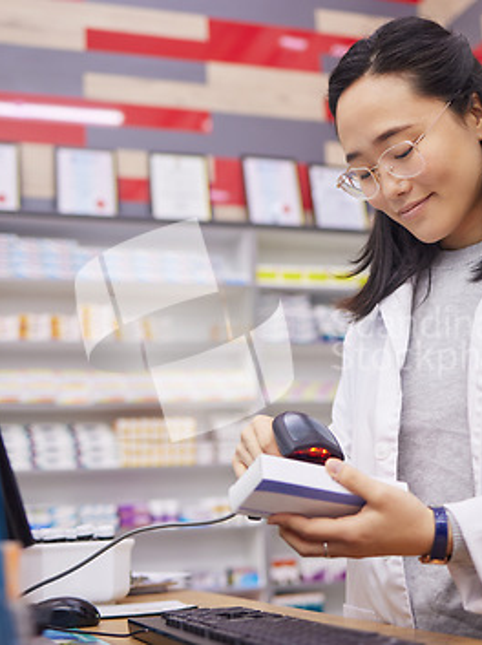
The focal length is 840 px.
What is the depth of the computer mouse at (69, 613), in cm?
112.1
